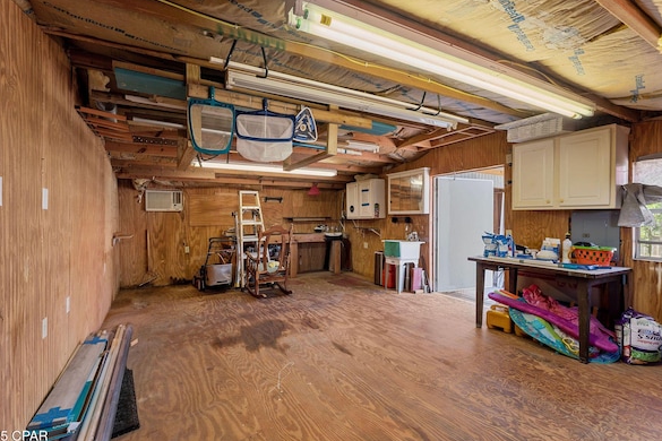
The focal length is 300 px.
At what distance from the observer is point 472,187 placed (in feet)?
18.0

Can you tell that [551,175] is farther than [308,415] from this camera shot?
Yes

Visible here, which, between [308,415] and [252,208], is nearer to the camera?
[308,415]

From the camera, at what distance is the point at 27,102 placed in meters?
1.50

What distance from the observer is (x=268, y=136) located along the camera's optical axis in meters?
2.67

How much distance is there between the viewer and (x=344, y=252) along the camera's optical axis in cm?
747

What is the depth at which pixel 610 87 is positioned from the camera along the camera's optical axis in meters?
2.32

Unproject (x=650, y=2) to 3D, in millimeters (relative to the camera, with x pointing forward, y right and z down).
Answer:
(1361, 1444, -988)

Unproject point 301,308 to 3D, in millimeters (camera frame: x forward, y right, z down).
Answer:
(4373, -432, 1271)

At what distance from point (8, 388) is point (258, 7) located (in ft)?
6.68

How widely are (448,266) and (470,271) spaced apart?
529mm

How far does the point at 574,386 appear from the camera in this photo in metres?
2.32

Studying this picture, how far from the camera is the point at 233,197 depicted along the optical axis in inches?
264

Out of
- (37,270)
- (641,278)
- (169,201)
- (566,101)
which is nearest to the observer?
(37,270)

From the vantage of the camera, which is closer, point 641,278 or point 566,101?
point 566,101

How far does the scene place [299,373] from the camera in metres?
2.50

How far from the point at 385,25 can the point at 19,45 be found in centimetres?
176

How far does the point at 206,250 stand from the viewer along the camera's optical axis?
21.2ft

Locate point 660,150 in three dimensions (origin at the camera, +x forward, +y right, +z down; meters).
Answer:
(2.85, 3.10, -0.66)

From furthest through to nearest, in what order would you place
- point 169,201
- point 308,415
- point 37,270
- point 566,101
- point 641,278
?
point 169,201, point 641,278, point 566,101, point 308,415, point 37,270

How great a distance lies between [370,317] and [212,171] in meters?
3.75

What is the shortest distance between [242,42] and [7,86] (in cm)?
113

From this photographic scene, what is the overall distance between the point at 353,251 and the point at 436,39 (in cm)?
596
